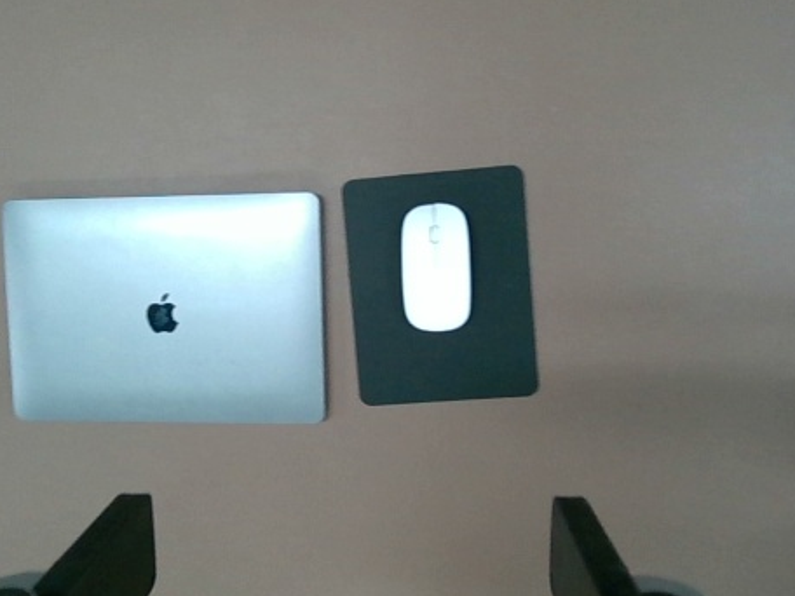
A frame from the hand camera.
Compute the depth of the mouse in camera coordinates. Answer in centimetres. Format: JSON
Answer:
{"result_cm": 59.5}
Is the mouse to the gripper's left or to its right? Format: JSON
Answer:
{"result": "right"}
